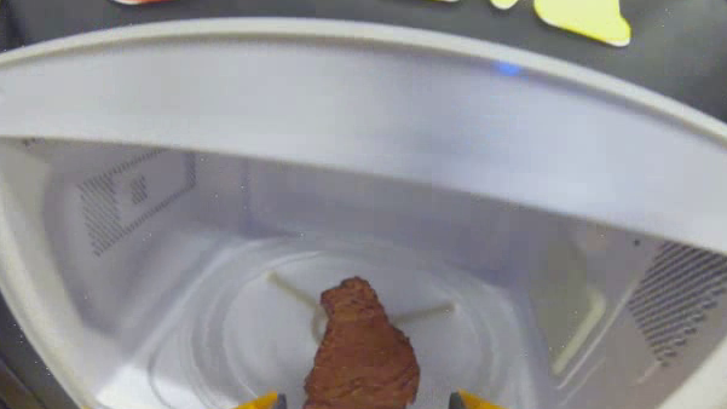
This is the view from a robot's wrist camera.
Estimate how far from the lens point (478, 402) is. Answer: The depth is 119 mm.
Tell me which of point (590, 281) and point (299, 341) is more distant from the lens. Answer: Point (299, 341) is more distant.
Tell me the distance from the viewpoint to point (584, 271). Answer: That's 218 mm.
